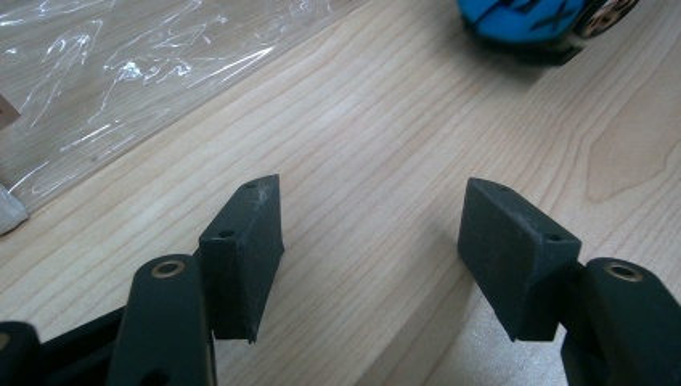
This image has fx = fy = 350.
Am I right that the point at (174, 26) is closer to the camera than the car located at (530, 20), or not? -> No
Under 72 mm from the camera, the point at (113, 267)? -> No
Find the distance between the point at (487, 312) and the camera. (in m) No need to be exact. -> Roughly 0.10 m
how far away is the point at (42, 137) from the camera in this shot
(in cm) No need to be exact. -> Roughly 13 cm
